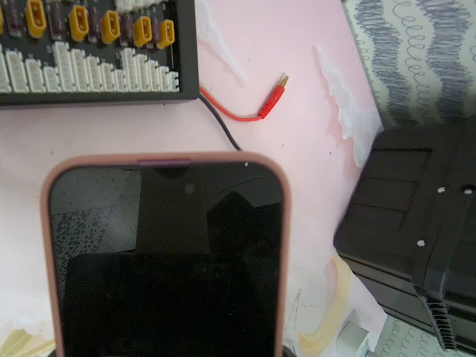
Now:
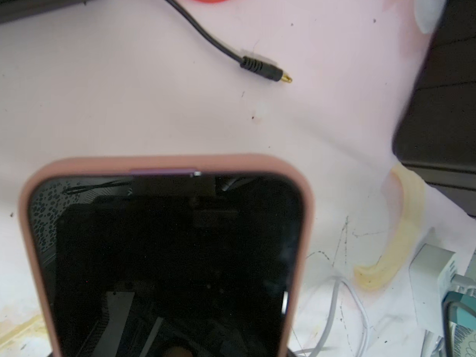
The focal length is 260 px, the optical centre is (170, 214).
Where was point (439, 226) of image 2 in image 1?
[358, 308]
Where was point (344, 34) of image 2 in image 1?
[311, 157]
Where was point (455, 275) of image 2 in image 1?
[368, 351]
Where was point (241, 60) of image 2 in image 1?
hidden
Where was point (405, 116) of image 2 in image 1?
[343, 220]
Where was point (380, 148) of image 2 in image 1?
[326, 240]
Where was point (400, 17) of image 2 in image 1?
[345, 154]
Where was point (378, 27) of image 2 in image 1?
[332, 157]
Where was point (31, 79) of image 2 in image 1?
[116, 146]
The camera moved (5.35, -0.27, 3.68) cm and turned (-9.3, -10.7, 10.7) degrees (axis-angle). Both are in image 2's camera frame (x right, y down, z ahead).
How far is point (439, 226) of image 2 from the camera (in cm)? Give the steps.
Match in image 1: (358, 308)
Lens distortion: small, but non-square pixels can throw off triangulation
Estimated depth ≈ 37.7 cm
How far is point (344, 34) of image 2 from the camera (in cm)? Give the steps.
Match in image 1: (311, 157)
Lens distortion: small, but non-square pixels can throw off triangulation
Estimated depth ≈ 20.9 cm
